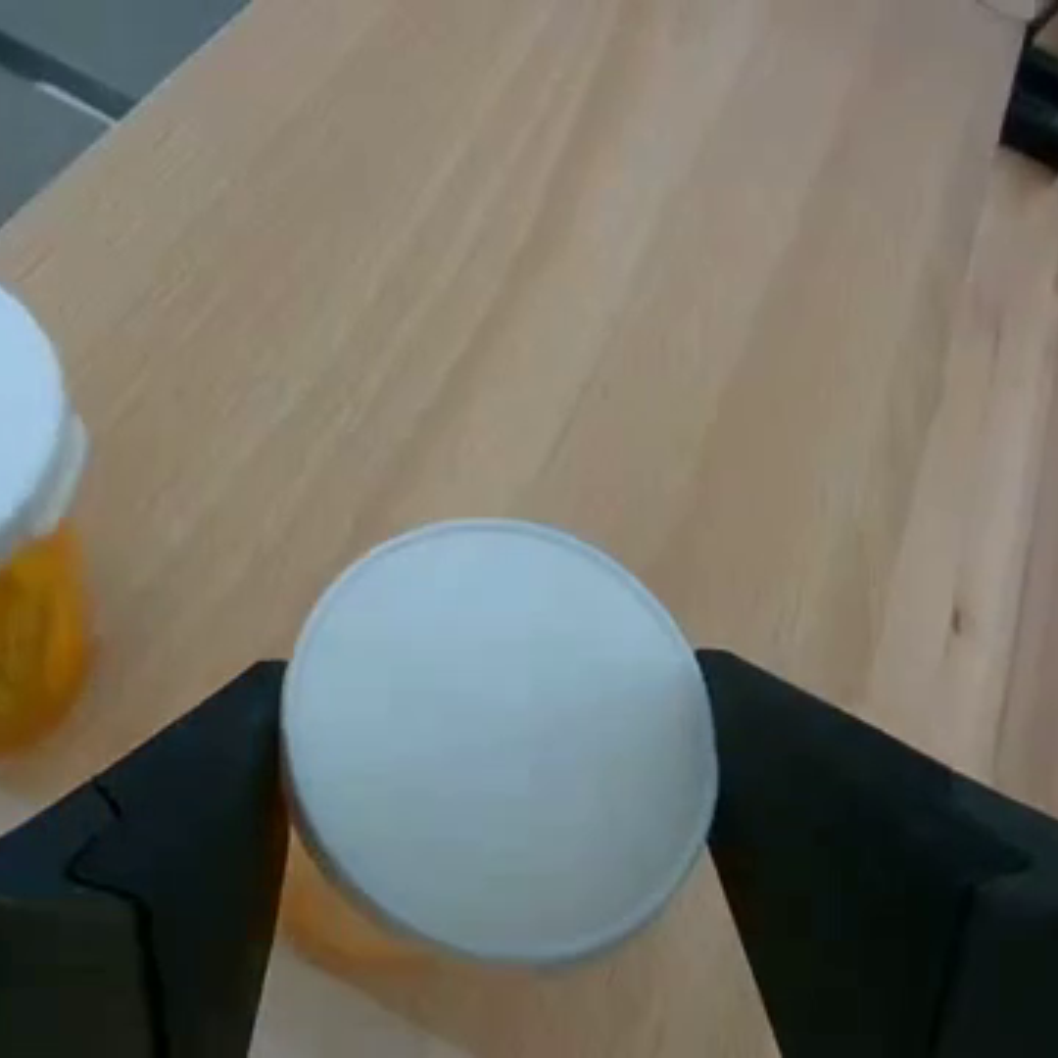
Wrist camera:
the lid at pixel 495,695 width estimate = 4.2 centimetres
camera range to the lid at pixel 495,695 = 9.2 centimetres
